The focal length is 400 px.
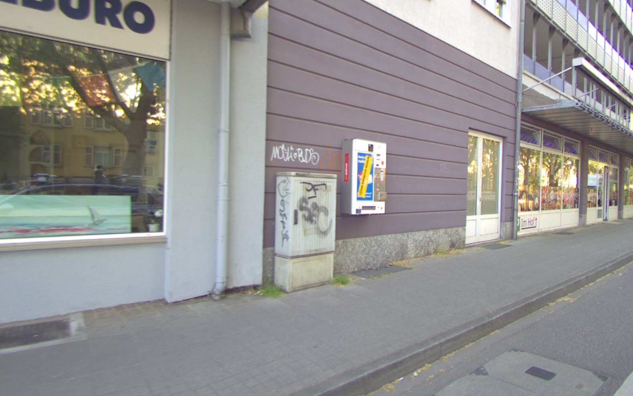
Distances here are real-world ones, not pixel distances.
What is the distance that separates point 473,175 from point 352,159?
4.21 m

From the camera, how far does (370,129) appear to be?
239 inches

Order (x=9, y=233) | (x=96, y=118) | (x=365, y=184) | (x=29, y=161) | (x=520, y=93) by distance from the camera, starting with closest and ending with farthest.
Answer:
(x=9, y=233), (x=365, y=184), (x=29, y=161), (x=96, y=118), (x=520, y=93)

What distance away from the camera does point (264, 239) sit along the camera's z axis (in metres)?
4.87

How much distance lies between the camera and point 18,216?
380 cm

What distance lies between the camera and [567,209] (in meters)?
12.9

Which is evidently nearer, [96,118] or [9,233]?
[9,233]

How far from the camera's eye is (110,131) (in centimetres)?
927

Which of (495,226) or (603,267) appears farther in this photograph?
(495,226)

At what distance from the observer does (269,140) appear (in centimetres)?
487

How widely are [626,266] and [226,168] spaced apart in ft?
26.2

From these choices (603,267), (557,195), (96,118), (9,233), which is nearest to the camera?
(9,233)

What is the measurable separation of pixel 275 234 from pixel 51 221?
227 centimetres

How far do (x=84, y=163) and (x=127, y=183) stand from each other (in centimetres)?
518

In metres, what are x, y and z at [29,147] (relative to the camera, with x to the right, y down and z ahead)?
(-5.67, -0.96, 8.16)

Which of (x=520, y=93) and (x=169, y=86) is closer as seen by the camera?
(x=169, y=86)

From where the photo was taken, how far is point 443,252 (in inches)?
291

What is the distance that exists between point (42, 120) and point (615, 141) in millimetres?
19242

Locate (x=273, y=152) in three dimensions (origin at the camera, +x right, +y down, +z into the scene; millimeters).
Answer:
(-516, -531, 4899)

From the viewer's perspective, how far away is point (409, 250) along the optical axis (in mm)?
6866

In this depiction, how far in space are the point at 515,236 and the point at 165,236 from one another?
8.56 metres

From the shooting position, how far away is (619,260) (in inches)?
301

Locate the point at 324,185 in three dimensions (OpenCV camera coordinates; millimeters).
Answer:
(103, -152, 5039)
